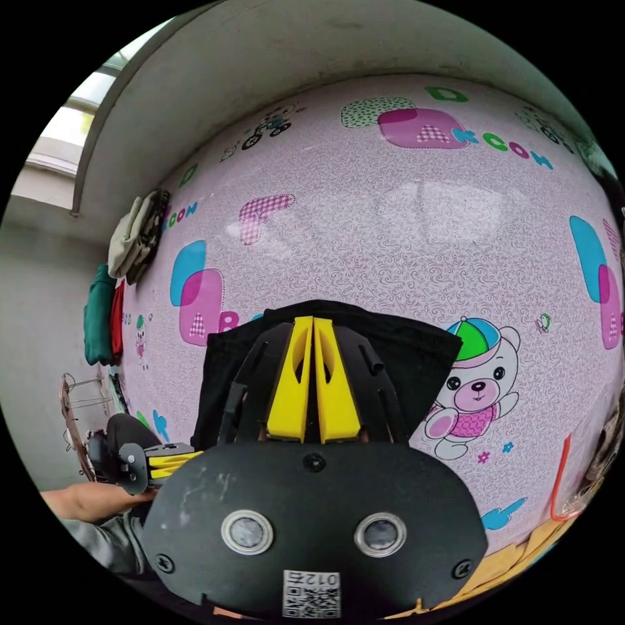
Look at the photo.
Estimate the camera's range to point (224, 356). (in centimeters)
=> Looks like 28.7 centimeters.
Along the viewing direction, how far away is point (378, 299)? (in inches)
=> About 8.3 inches.
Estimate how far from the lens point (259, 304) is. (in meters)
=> Depth: 0.277 meters.
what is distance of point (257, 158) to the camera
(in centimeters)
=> Maybe 33.6 centimeters.
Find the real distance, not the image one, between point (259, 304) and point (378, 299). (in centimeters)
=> About 17.1 centimeters apart.
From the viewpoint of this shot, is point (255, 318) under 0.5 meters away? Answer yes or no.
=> Yes
